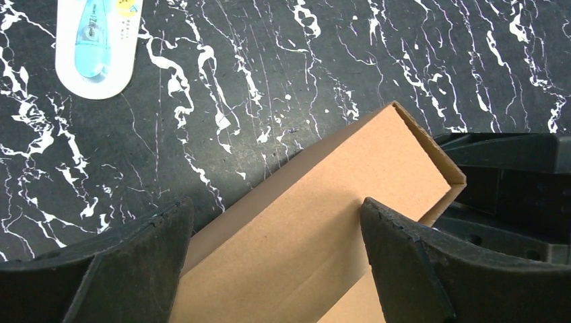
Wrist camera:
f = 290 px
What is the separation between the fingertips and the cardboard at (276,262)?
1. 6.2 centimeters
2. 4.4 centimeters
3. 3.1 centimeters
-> 3
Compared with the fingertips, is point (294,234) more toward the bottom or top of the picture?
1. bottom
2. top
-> 1
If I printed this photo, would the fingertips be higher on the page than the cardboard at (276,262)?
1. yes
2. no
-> 1
